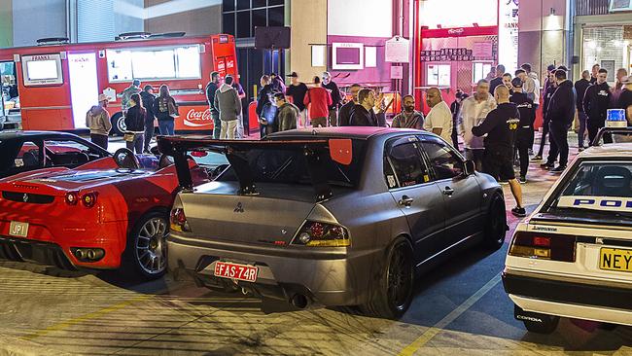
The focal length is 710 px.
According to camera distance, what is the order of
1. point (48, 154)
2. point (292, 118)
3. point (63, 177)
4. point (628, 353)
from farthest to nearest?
point (292, 118) → point (48, 154) → point (63, 177) → point (628, 353)

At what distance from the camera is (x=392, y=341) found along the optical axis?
16.8ft

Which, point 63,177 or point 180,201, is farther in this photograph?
point 63,177

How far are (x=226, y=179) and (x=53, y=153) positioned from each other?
3.92m

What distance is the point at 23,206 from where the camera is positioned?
652cm

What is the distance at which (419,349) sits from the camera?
4.96m

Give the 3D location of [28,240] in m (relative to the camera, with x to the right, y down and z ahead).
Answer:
(-2.59, 0.56, 6.43)

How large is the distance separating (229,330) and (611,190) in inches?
118

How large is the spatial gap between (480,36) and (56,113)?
528 inches

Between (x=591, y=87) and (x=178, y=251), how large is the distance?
11200mm

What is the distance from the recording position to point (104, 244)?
20.7 feet

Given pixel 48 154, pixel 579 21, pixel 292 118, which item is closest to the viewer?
pixel 48 154

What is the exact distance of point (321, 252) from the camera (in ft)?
16.4

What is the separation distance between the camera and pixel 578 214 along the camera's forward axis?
4.78 metres

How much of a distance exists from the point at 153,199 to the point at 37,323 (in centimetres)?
166

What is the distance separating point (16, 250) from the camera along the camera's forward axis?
6.55m

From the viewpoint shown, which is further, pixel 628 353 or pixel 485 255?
pixel 485 255

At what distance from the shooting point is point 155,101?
16.5 metres

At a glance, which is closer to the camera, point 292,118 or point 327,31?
point 292,118

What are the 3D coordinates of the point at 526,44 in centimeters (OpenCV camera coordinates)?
(601, -382, 2039)

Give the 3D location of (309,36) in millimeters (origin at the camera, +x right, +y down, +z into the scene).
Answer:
(-202, -4515, 22797)

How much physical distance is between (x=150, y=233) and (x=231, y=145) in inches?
73.0

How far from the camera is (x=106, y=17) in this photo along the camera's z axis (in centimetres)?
3066
